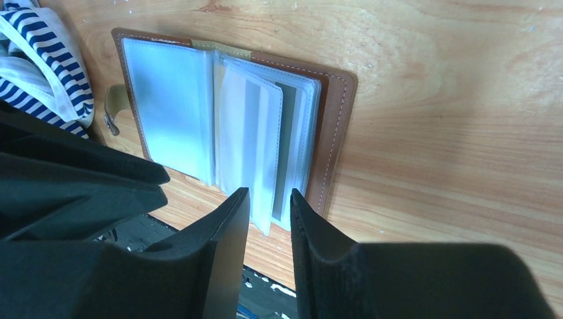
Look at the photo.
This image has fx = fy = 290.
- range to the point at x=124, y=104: 0.24 m.
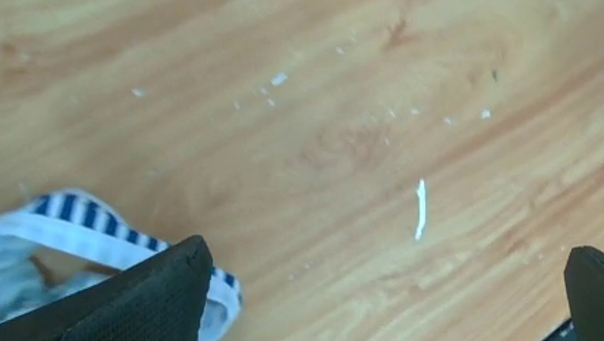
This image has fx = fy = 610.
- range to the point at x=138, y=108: 0.31 m.
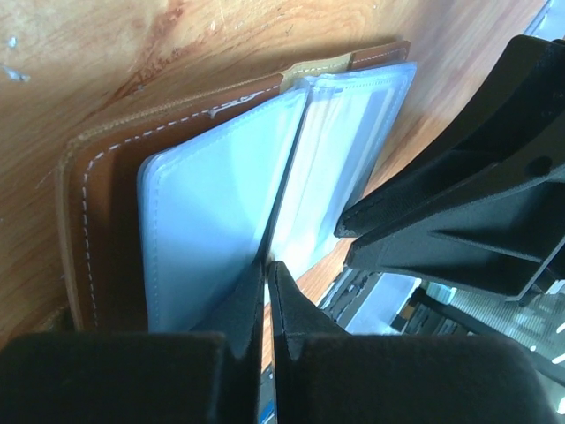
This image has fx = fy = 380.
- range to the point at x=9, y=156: 0.06 m.
